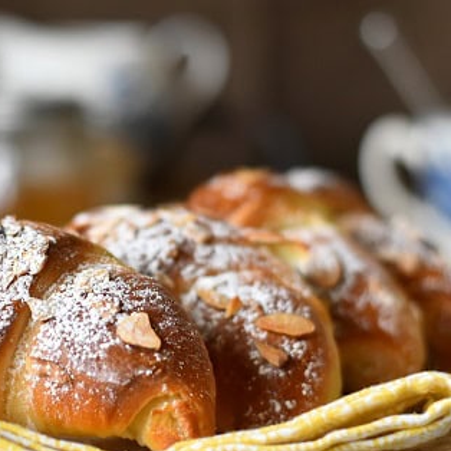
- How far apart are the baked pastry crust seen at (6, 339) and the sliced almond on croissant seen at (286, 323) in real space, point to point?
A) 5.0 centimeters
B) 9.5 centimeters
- B
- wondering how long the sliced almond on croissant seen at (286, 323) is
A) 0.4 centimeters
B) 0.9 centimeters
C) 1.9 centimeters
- C
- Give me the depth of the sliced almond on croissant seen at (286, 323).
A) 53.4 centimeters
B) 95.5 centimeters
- A
